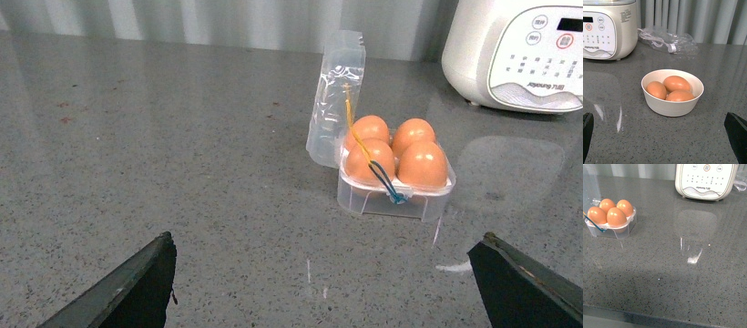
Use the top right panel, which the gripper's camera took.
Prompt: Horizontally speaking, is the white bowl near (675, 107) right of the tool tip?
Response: yes

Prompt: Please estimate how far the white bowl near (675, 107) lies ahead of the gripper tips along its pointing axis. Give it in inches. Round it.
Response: 5in in the pointing direction.

